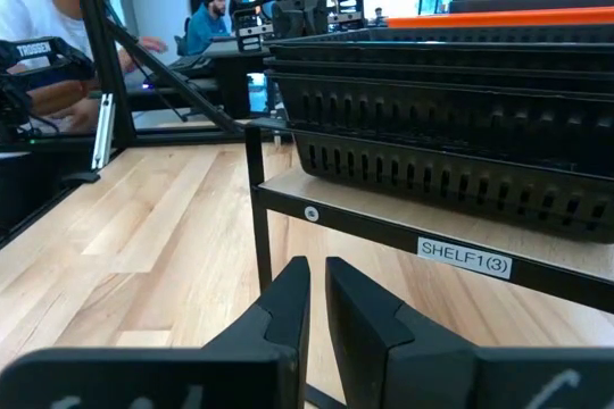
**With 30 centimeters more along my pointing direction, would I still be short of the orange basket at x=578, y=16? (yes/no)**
No.

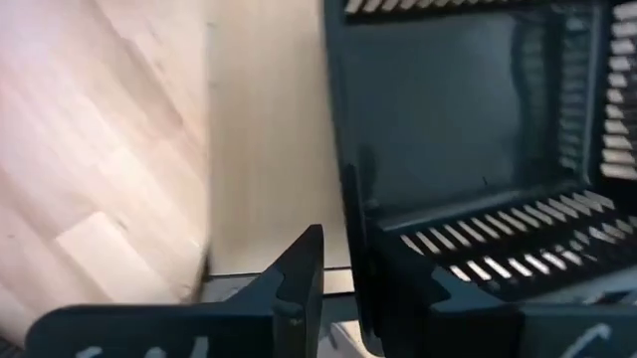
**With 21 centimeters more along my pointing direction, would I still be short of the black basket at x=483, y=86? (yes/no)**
No.

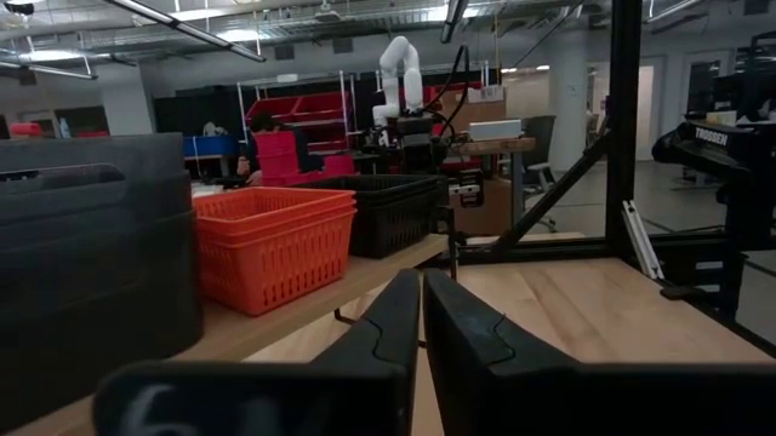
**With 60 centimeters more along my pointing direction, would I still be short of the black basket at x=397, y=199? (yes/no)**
No.

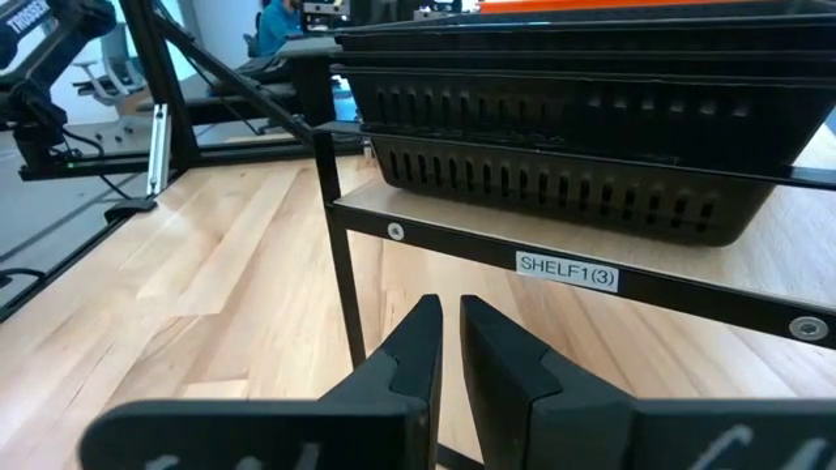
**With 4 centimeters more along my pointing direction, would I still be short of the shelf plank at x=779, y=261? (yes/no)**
No.

